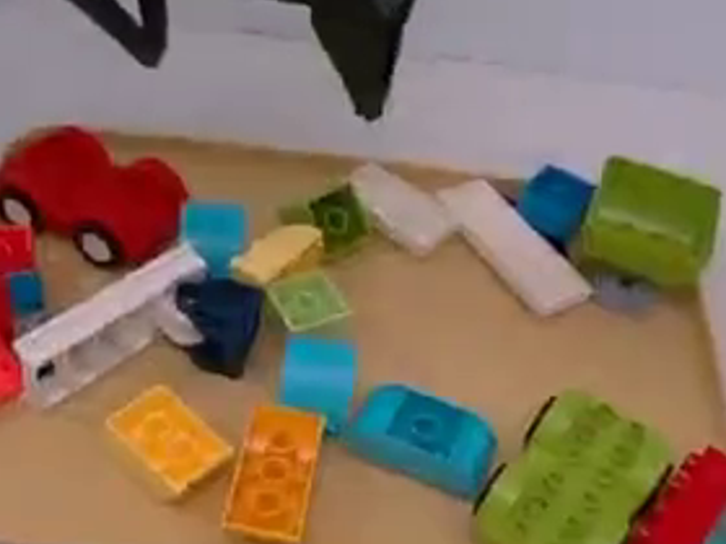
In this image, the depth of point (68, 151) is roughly 53.1 cm.
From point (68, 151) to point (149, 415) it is 17.2 cm.
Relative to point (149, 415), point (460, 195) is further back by 14.7 cm.
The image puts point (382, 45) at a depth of 34.9 cm.
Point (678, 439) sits 48.7 cm from the camera.
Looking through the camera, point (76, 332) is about 43.1 cm away.
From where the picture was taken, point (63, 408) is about 45.0 cm away.
